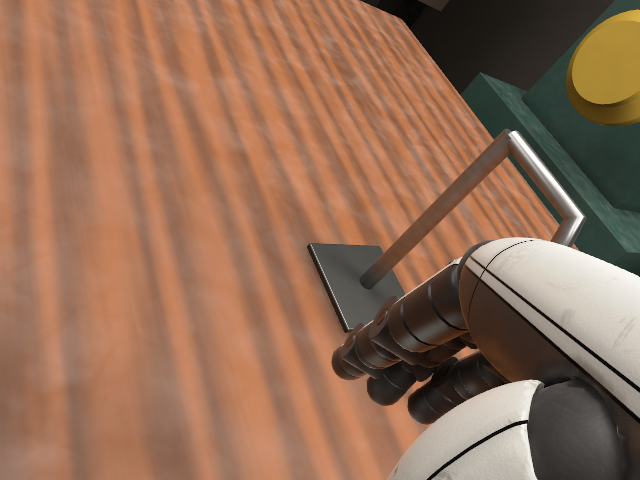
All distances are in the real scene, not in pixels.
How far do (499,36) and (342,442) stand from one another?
3.490m

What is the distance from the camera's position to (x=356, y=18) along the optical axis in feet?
3.879

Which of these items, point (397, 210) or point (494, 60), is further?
point (494, 60)

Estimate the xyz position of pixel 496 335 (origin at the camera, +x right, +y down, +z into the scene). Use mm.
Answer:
(44, 24, 130)

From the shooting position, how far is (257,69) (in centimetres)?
77.7

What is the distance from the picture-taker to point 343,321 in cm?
52.1

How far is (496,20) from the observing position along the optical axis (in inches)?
133.78

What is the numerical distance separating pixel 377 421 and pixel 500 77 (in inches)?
130.92

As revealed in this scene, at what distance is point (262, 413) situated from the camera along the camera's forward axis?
1.361 feet

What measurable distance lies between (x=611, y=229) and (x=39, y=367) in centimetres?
175.7

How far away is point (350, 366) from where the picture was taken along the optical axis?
259 mm

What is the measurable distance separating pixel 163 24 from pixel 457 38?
333.8 centimetres

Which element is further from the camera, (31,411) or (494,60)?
(494,60)

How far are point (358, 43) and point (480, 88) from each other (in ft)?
3.779

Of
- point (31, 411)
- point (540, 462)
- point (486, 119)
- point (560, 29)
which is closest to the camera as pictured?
point (540, 462)

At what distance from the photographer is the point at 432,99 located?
110.5 centimetres

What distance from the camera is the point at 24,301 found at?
37.1 centimetres

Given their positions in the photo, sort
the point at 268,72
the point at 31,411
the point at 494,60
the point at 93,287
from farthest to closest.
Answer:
the point at 494,60
the point at 268,72
the point at 93,287
the point at 31,411

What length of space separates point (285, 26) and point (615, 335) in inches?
37.00

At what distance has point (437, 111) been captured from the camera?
107.5cm

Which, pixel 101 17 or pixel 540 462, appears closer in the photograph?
pixel 540 462

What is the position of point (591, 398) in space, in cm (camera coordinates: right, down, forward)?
(4.9, 2.8, 9.3)

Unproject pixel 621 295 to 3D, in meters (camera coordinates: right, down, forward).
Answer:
(0.060, 0.011, 0.104)
